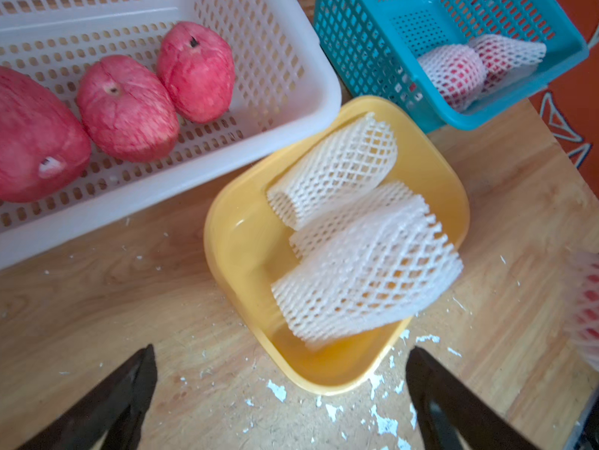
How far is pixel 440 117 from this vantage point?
0.790 feet

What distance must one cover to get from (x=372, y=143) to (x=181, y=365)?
24.6cm

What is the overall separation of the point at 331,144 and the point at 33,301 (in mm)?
267

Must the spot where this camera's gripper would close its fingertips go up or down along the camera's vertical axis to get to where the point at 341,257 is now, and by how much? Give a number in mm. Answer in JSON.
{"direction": "up", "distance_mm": 26}

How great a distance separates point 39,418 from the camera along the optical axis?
161 mm

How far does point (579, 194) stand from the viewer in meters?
0.463

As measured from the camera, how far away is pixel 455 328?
300 mm

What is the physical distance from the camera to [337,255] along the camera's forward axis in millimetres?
187

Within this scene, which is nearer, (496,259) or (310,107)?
(310,107)

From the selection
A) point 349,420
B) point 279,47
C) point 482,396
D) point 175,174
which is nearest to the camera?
point 175,174

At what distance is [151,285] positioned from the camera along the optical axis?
0.204 m

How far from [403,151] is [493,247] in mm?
190

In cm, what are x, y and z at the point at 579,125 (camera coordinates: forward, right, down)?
(52.8, 54.6, -18.3)

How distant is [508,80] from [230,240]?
43.9cm

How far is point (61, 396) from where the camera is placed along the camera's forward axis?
168 millimetres

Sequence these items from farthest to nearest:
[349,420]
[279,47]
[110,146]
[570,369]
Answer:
1. [570,369]
2. [349,420]
3. [279,47]
4. [110,146]

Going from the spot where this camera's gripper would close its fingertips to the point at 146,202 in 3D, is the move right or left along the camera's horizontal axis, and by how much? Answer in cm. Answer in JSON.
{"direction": "left", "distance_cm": 7.1}

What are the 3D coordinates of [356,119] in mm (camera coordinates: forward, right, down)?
(264, 59, -102)

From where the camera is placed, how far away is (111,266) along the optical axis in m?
0.196

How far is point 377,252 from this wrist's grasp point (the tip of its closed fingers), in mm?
103

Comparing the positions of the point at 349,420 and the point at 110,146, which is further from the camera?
the point at 349,420

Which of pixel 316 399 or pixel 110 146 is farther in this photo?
pixel 316 399

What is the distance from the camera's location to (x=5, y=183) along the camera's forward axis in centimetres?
14.1

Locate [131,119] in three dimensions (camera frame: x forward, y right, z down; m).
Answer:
(0.168, -0.119, -0.070)

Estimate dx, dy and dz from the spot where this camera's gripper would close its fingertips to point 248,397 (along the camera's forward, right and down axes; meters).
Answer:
(0.113, -0.036, 0.085)

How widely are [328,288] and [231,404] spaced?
0.121 metres

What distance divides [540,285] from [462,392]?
404 millimetres
